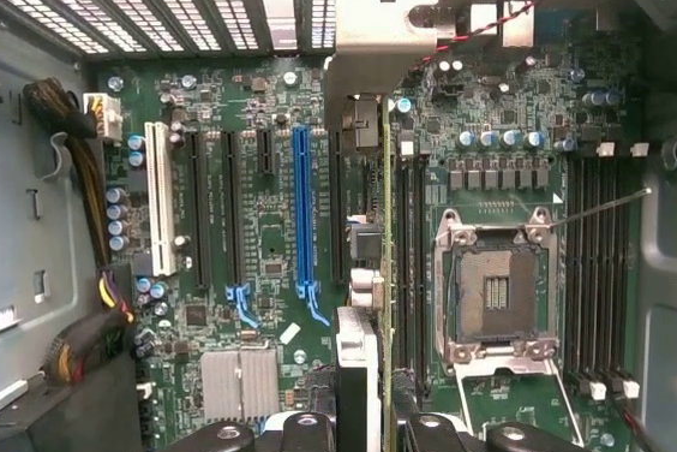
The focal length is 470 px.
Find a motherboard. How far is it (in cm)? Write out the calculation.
Location: (227, 208)
Edges: (112, 247), (637, 235)
Size in pixels = √((637 − 112)² + (247 − 235)²) = 525 px
Real size ≈ 31.8 cm
Depth = focal length × real size ÷ size in pixels = 470 × 31.8 ÷ 525 = 28.5 cm
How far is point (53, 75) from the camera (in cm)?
23.8
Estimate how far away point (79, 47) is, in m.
0.246
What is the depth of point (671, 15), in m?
0.222
